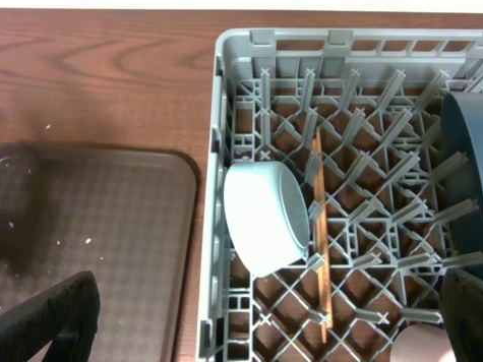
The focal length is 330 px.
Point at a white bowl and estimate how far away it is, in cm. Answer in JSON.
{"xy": [265, 208], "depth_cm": 29.5}
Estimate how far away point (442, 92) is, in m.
0.455
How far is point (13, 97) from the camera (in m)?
0.476
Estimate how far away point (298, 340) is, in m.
0.366
